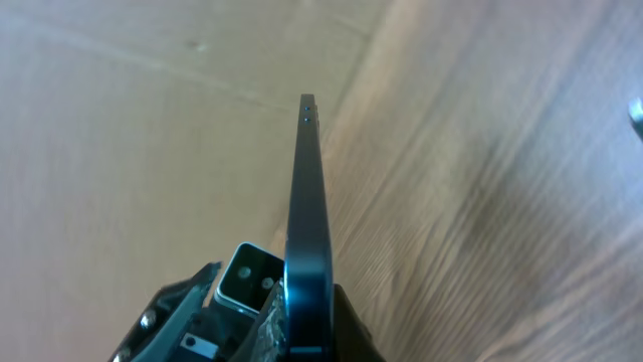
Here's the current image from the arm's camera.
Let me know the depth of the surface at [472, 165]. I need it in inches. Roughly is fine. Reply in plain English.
The surface at [472, 165] is at a depth of 13 in.
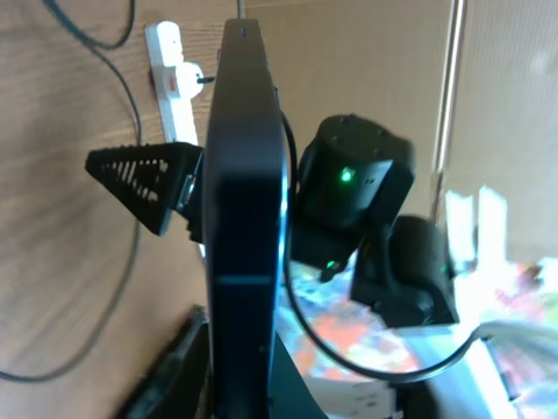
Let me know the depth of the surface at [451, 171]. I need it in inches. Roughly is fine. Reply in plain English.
The surface at [451, 171] is at a depth of 35 in.
